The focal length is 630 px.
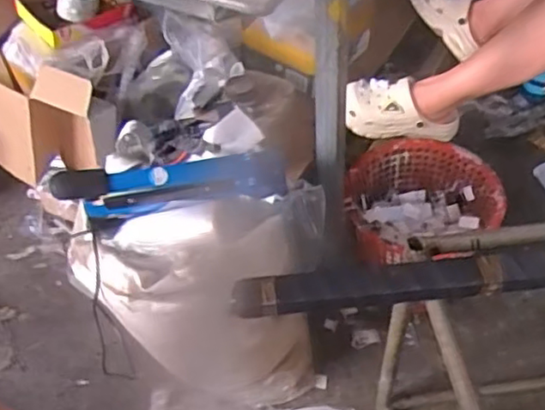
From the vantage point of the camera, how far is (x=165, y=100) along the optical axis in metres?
1.350

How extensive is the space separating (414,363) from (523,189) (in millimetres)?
514

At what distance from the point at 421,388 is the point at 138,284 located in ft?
1.871

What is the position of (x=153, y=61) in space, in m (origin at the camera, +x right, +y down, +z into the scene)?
(-0.245, -0.296, 1.324)

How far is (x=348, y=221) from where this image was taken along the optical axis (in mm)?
1111

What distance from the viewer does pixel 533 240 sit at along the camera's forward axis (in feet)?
2.458

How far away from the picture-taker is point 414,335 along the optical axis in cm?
120.8

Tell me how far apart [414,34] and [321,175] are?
867 millimetres

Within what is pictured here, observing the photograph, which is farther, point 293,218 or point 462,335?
point 462,335

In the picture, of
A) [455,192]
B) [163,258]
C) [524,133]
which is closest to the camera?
[163,258]

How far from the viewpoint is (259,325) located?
37.70 inches

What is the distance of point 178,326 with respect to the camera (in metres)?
0.918

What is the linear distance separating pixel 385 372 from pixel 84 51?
0.867 metres

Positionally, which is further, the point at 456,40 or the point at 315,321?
the point at 456,40

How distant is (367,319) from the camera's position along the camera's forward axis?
1.215 meters

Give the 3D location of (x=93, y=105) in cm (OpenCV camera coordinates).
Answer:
(-35.3, -19.7, 127.3)

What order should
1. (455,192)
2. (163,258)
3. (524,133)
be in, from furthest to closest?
(524,133) → (455,192) → (163,258)

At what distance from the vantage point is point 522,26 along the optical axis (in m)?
1.036

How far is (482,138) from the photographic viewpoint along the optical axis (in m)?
1.555

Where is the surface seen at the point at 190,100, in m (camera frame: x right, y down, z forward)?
(-0.159, -0.206, 1.257)

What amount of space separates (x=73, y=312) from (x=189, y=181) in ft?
1.816

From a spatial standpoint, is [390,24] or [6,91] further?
[390,24]

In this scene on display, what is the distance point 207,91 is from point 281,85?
6.18 inches
